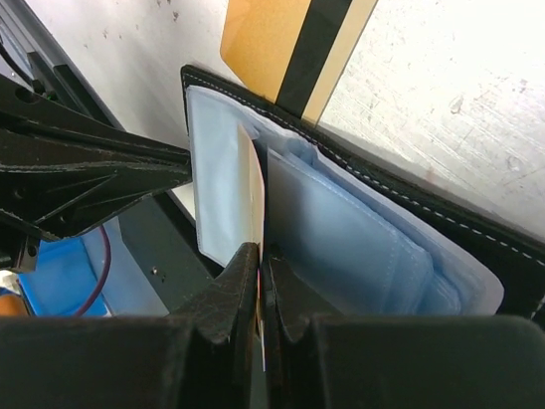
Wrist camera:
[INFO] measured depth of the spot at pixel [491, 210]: 0.09 m
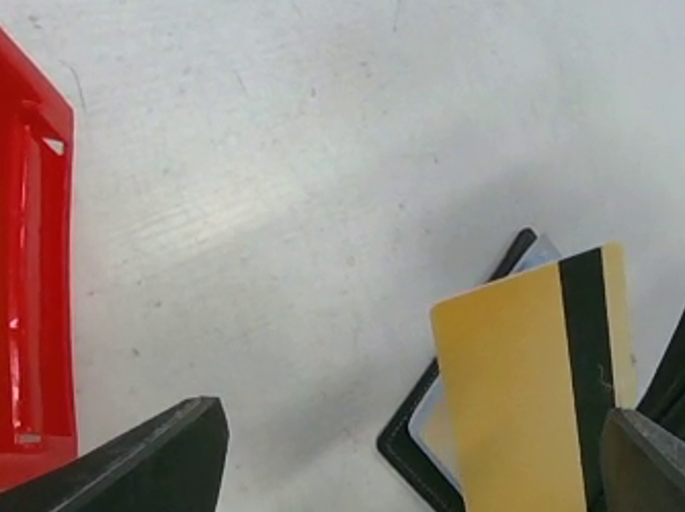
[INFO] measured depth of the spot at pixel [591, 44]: 0.52 m
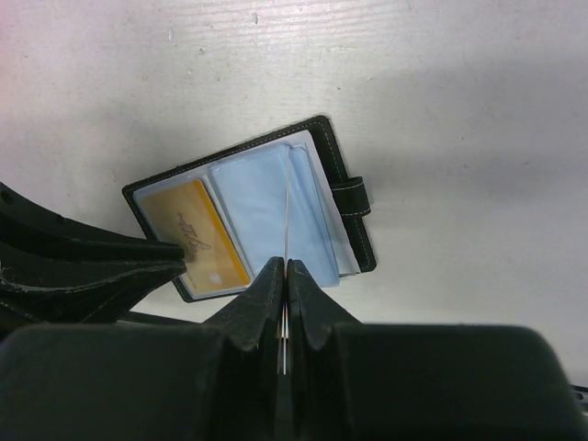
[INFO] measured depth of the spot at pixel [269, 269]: 0.12 m
